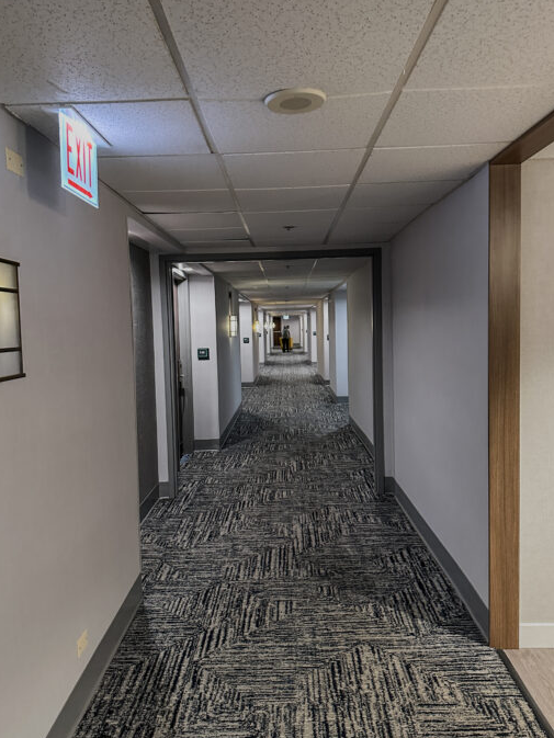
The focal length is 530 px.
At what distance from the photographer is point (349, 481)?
4802 mm

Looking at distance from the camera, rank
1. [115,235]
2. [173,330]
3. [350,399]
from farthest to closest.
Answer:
[350,399]
[173,330]
[115,235]

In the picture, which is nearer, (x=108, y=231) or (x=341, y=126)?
(x=341, y=126)

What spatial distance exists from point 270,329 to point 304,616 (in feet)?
70.0

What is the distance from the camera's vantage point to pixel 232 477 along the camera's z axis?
16.5ft

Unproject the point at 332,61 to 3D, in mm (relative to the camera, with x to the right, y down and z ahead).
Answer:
(141, -774, 1320)

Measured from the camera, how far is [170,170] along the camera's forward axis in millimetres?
2216

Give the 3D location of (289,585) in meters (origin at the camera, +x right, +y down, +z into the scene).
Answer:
(0.07, 1.19, 2.91)

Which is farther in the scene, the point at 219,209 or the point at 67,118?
the point at 219,209

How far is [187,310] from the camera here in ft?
19.4

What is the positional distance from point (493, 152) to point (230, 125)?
3.52ft

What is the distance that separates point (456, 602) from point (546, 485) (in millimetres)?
827

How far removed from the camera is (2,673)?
1.42 meters

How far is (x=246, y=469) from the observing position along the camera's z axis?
17.3ft

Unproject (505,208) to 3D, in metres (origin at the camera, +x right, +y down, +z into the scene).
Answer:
(0.95, -0.66, 2.19)

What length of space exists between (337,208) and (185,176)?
3.53 feet

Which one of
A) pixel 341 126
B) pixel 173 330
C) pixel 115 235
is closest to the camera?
pixel 341 126

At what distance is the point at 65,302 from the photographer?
6.32 feet

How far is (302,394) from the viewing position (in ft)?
35.5

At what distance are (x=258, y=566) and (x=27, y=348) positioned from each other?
207 cm

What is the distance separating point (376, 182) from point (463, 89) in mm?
1023

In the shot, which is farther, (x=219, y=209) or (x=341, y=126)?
(x=219, y=209)

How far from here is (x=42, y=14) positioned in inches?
42.6
